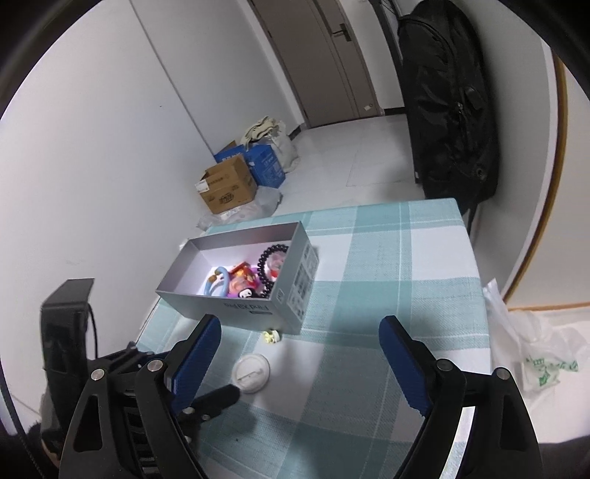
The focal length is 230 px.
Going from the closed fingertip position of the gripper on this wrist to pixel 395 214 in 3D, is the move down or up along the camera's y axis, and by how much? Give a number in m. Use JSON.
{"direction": "up", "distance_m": 0.090}

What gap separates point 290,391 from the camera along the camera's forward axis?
17.0 centimetres

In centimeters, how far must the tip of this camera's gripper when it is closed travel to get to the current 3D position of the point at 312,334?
8.5

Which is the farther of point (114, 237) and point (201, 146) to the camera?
point (201, 146)

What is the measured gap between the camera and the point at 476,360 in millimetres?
123

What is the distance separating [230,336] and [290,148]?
5.177ft

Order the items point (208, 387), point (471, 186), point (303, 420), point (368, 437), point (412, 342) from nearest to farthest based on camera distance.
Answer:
point (412, 342) < point (368, 437) < point (303, 420) < point (208, 387) < point (471, 186)

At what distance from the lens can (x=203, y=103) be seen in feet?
3.69

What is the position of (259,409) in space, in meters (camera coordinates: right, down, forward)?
(-0.036, 0.136, 0.165)

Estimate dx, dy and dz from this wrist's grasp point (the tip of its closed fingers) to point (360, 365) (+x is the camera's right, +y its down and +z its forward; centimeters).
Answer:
(4.8, 5.3, 3.7)

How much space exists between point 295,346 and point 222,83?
1.78 m

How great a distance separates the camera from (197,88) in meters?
1.05

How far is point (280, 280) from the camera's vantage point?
0.18m

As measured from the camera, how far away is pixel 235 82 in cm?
134.9

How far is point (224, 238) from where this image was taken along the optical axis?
0.929 ft

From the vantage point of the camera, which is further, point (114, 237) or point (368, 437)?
point (114, 237)

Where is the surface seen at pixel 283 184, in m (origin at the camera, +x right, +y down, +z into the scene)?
(-0.112, -0.473, 1.459)

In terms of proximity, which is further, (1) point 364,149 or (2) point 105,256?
(1) point 364,149

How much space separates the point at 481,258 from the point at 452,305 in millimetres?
445

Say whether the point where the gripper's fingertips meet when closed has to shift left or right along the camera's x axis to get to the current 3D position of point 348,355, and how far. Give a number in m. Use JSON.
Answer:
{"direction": "right", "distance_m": 0.040}

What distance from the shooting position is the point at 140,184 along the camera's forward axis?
847 mm

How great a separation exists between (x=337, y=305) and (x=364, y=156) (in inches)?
54.88

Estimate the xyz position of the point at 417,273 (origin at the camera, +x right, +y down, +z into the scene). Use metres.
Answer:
(0.116, 0.018, 0.204)

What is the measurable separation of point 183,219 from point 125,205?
1.156ft

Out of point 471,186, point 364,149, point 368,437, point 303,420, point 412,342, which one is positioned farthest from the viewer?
point 364,149

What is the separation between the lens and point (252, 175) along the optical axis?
126.7 centimetres

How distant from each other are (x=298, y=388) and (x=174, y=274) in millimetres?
218
